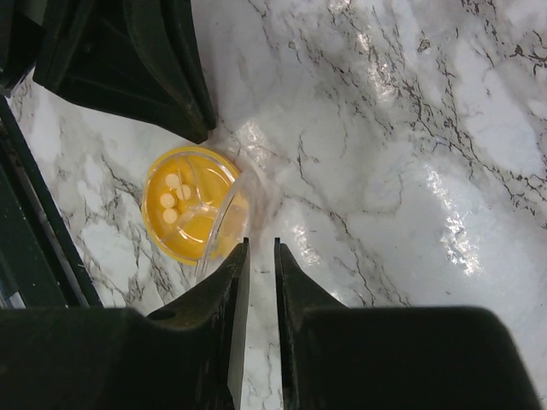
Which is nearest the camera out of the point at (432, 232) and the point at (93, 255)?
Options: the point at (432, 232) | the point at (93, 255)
the point at (432, 232)

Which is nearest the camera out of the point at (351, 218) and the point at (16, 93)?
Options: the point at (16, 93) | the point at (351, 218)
the point at (351, 218)

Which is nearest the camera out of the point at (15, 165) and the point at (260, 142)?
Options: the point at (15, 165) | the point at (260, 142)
the point at (260, 142)

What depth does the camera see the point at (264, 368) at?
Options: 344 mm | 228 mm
228 mm

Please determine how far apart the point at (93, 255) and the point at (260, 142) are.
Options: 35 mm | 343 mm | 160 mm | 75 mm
160 mm

